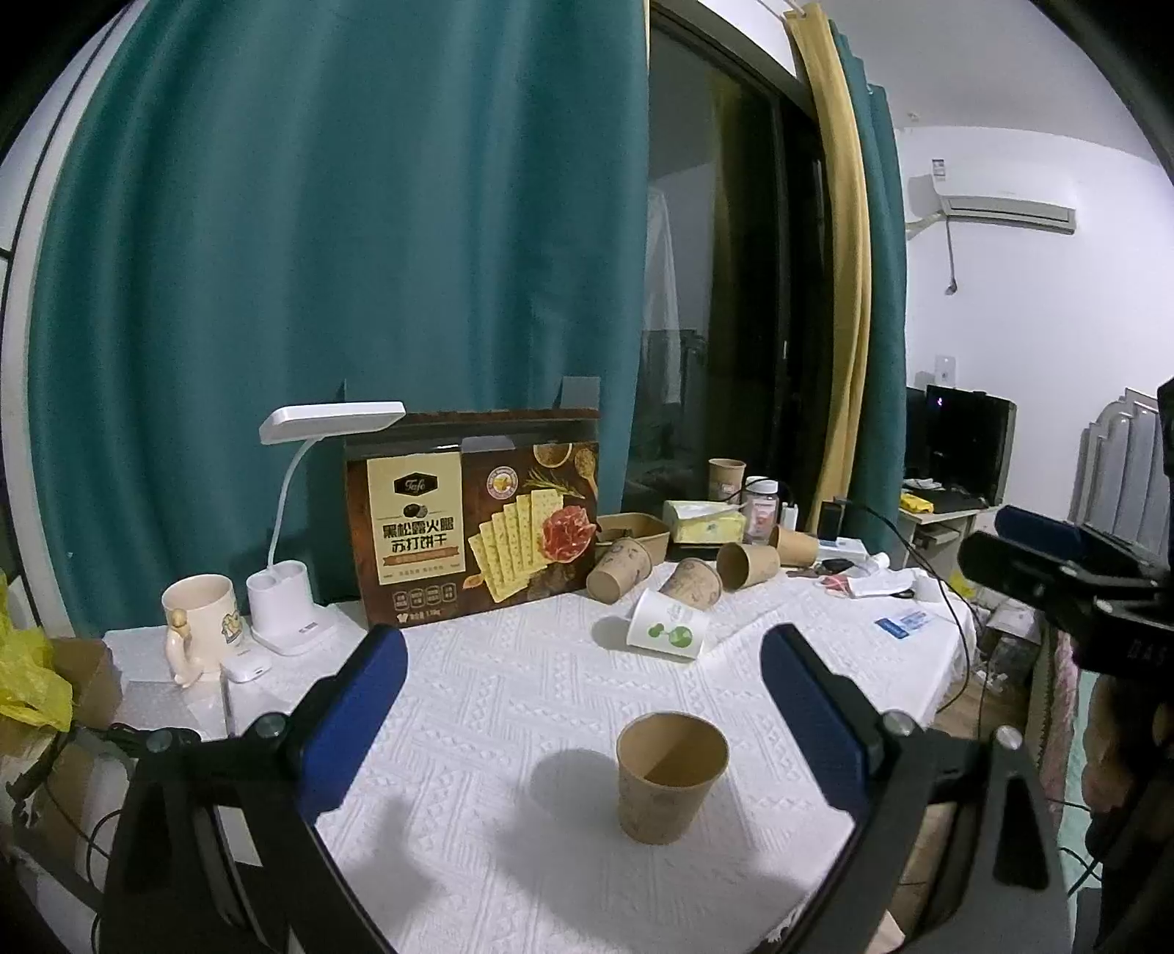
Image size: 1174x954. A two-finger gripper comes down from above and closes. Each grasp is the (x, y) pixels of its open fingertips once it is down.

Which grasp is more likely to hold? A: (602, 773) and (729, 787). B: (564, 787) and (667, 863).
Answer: A

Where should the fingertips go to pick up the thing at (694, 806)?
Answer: [[603, 762], [729, 786]]

